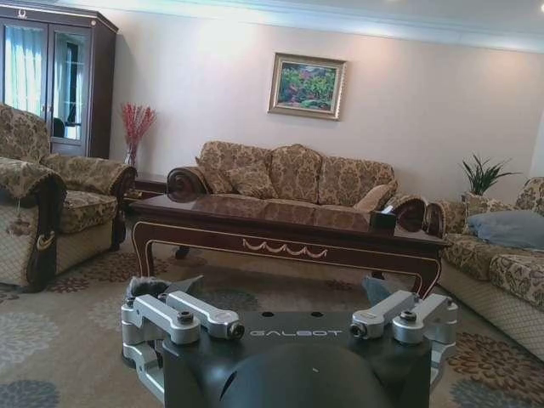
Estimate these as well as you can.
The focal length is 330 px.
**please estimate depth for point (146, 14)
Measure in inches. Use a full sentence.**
Measured from the camera, point (146, 14) is 143.1 inches away.

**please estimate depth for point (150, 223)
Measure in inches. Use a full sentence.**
Measured from the camera, point (150, 223) is 71.1 inches away.

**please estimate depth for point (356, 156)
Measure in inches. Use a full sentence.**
Measured from the camera, point (356, 156) is 147.3 inches away.

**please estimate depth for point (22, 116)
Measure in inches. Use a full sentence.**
Measured from the camera, point (22, 116) is 88.3 inches away.

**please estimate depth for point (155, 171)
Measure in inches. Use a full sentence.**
Measured from the camera, point (155, 171) is 151.6 inches away.

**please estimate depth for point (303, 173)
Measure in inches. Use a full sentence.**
Measured from the camera, point (303, 173) is 137.5 inches away.

